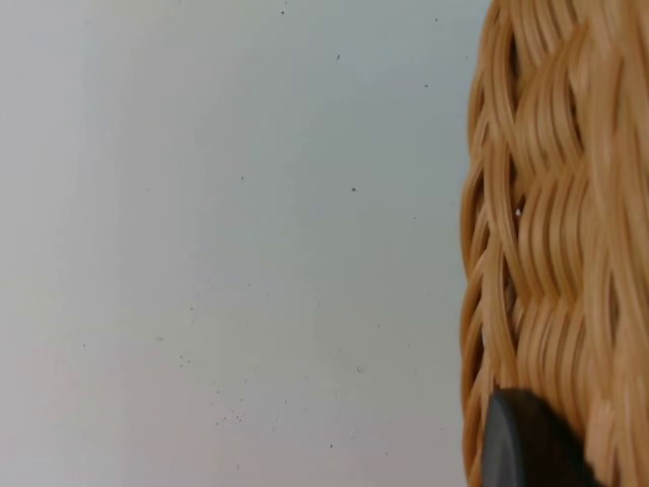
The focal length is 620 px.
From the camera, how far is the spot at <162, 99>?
27.5 cm or so.

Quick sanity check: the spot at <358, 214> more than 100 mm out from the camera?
Yes.

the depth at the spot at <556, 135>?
Depth: 10.0 cm.

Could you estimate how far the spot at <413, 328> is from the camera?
28.1 cm, roughly.

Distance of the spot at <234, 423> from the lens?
About 26.0 cm.

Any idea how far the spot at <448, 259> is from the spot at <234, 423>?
It's about 12.1 cm.

